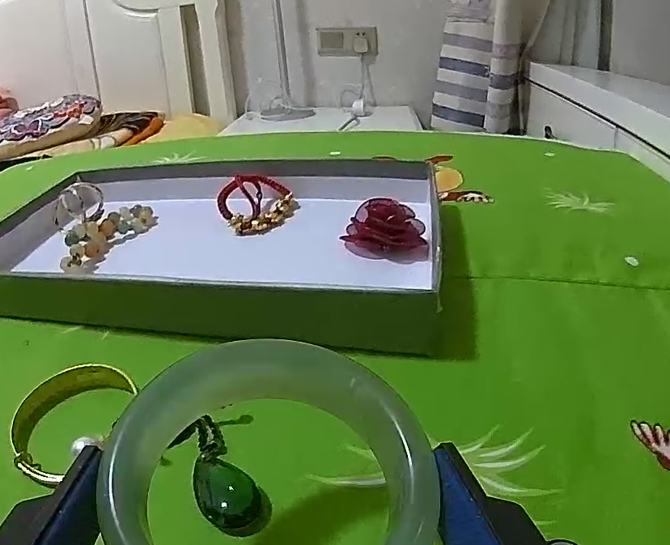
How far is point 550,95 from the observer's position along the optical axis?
0.777 m

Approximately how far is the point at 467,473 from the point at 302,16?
145.8cm

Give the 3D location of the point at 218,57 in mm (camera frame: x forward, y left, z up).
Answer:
(1357, 326, 643)

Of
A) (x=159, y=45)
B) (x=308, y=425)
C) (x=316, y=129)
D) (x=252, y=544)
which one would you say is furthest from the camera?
(x=159, y=45)

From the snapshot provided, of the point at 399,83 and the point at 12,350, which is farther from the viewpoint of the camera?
the point at 399,83

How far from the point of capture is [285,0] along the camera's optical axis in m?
1.296

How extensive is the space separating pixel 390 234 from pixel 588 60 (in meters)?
0.883

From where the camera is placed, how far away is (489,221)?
1.073 ft

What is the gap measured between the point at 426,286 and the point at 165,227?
0.604ft

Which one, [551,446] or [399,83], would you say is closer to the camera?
[551,446]

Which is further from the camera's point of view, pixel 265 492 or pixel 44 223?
pixel 44 223

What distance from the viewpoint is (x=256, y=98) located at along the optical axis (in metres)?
1.449

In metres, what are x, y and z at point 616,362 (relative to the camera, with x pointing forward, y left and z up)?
(0.200, -0.130, -0.037)

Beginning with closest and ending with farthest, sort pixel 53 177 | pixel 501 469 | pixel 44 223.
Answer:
1. pixel 501 469
2. pixel 44 223
3. pixel 53 177

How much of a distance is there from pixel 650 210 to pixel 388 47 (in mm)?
1164

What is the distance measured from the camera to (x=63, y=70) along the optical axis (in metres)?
1.382

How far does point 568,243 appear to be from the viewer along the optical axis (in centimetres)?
30.1

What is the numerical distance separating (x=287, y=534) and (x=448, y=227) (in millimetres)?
228

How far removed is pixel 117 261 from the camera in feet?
0.959

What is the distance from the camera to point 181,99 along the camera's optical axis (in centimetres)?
142.5

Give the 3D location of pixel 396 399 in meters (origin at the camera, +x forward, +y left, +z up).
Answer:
(0.115, -0.015, -0.030)

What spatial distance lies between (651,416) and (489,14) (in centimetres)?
105.1

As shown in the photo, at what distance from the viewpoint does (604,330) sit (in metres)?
0.220
